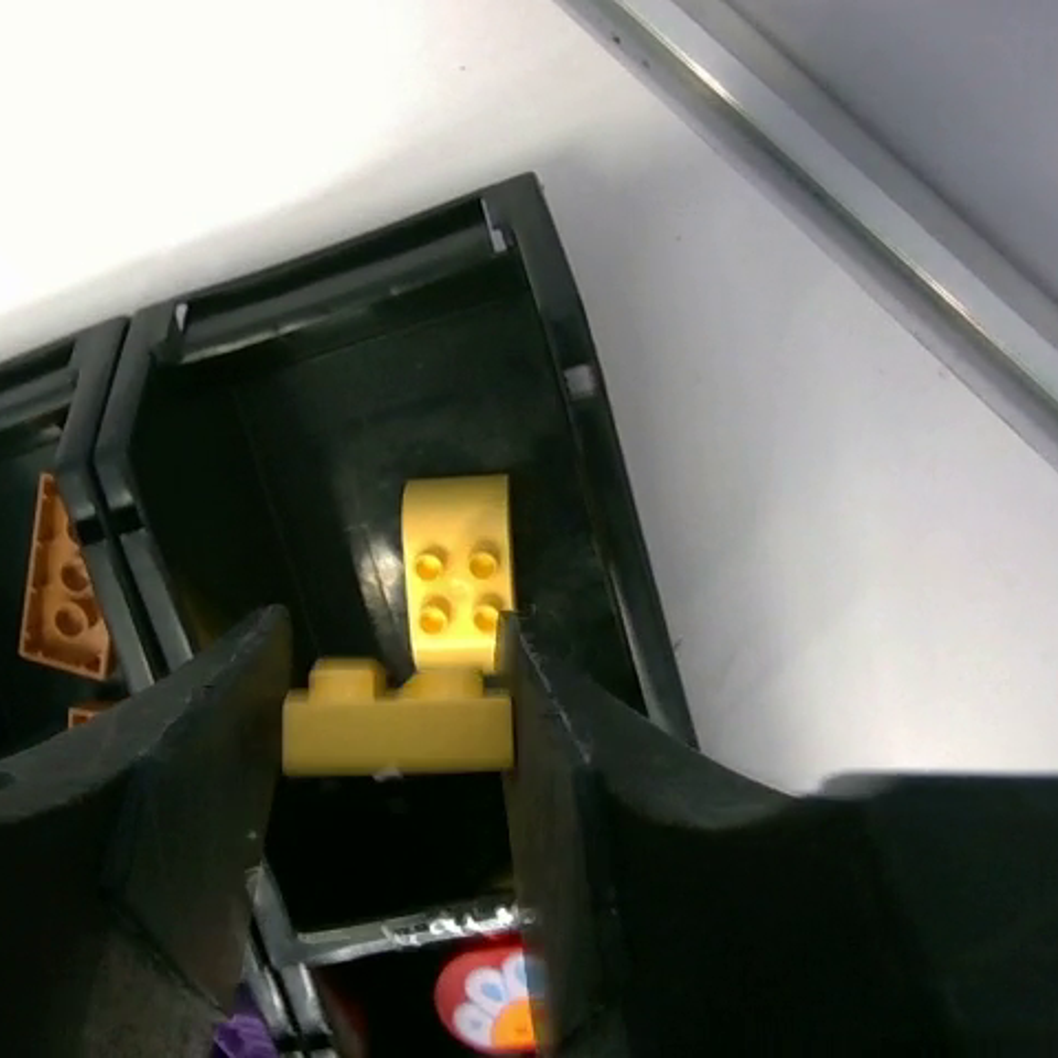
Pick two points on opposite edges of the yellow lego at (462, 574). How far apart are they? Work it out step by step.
True size ≈ 3.1 cm
Endpoints: (406, 578), (512, 571)
Apparent size = √((512 − 406)² + (578 − 571)²) = 106 px
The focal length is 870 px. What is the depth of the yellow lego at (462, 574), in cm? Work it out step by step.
Distance from the camera = focal length × true size ÷ apparent size = 870 × 3.1 ÷ 106 = 25.4 cm
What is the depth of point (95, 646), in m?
0.289
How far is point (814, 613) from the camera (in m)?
0.267
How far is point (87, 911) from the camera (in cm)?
6.9
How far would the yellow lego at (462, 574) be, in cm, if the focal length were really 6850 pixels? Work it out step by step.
Distance from the camera = focal length × true size ÷ apparent size = 6850 × 3.1 ÷ 106 = 200.3 cm
